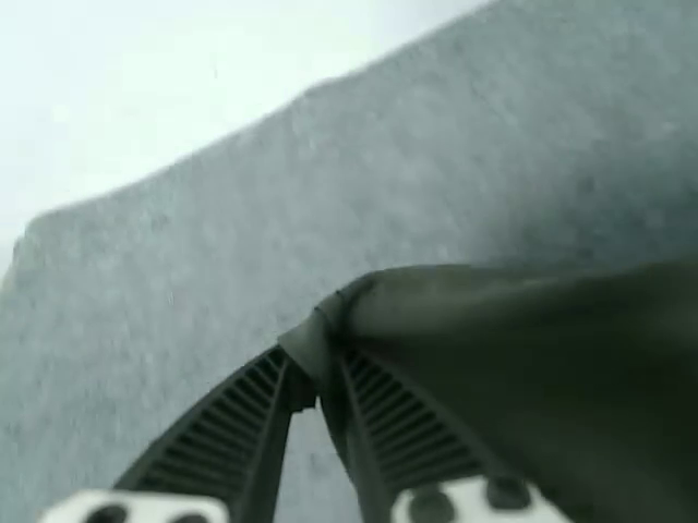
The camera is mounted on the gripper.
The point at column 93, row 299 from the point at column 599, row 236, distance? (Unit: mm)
424 millimetres
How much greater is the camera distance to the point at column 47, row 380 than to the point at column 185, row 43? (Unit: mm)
68 millimetres
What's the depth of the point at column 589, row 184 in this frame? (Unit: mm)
313 millimetres
